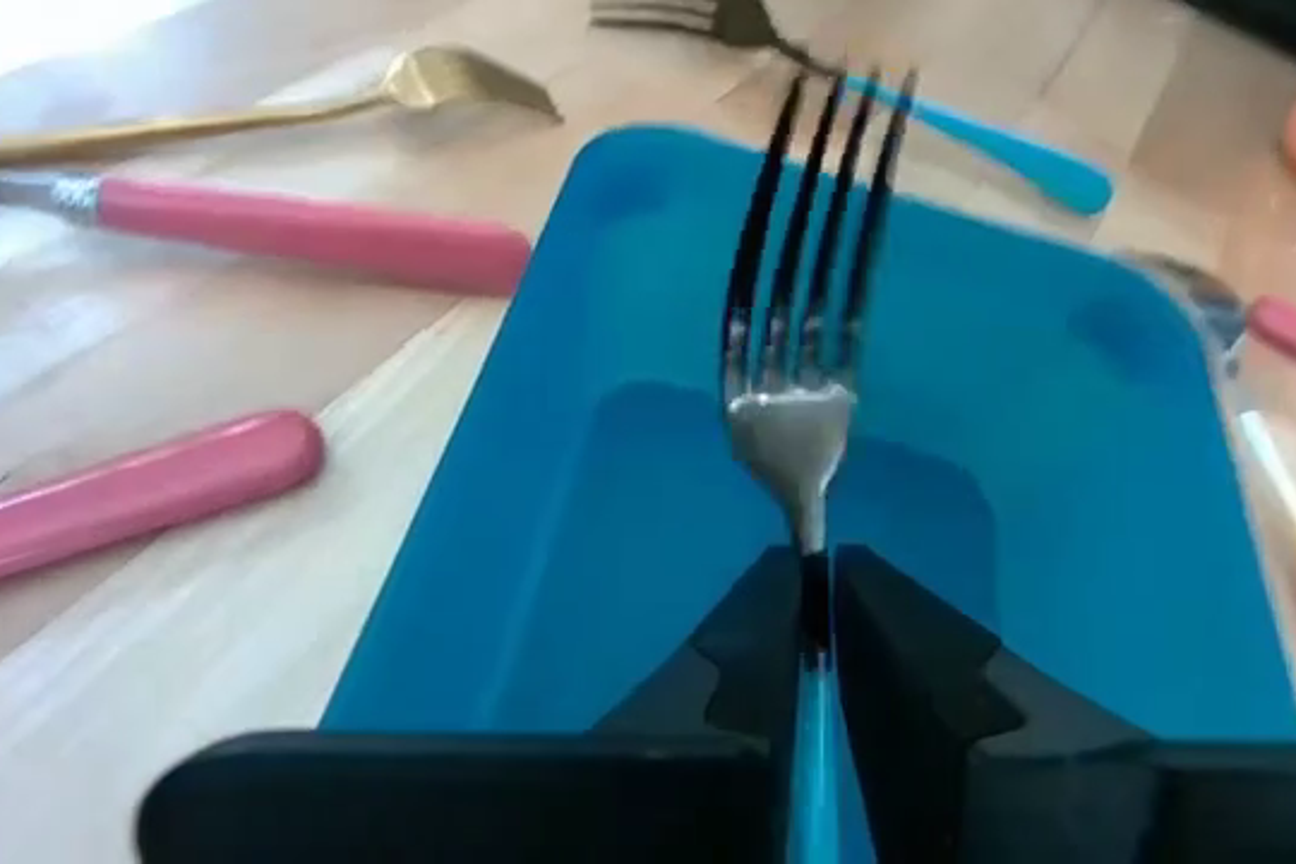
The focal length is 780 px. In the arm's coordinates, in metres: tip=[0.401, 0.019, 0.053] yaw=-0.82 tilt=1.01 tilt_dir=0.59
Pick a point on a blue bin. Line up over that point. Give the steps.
Blue bin: at (541, 529)
Going straight down, the gripper lands at: (714, 712)
Gap right in the image ≈ -0.040 m
Gap up in the image ≈ 0.035 m
Image right, in the arm's axes = (cos(yaw), sin(yaw)) = (cos(-0.82), sin(-0.82)) = (0.682, -0.731)
Image up, in the arm's axes = (-sin(yaw), cos(yaw)) = (0.731, 0.682)
Move = gap right * image right + gap up * image up = -0.040 * (0.682, -0.731) + 0.035 * (0.731, 0.682) = (-0.002, 0.053) m
Goal = tip + move = (0.401, 0.019) + (-0.002, 0.053) = (0.399, 0.072) m
Distance to move = sqrt((-0.002)^2 + 0.053^2) = 0.053 m
Lined up before the move (within 0.02 m)? 0.053 >= 0.02, so no
